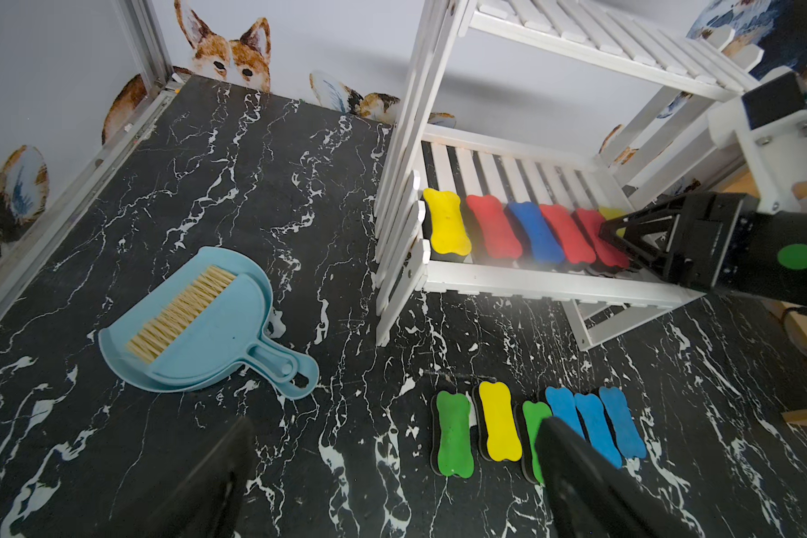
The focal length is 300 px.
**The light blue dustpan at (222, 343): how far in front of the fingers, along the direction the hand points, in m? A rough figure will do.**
The light blue dustpan at (222, 343) is 0.17 m ahead.

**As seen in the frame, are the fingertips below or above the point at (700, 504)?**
In the frame, the fingertips are above the point at (700, 504).

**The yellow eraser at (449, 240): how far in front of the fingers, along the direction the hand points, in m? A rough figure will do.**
The yellow eraser at (449, 240) is 0.17 m ahead.

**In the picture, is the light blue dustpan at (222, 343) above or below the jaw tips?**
In the picture, the light blue dustpan at (222, 343) is above the jaw tips.

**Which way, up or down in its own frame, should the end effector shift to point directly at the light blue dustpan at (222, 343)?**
For pointing at the light blue dustpan at (222, 343), the required vertical shift in the gripper's frame is down.

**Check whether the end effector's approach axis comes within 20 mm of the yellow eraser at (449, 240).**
no

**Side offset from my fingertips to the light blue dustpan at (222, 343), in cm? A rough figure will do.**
17 cm to the left to line up with the light blue dustpan at (222, 343).

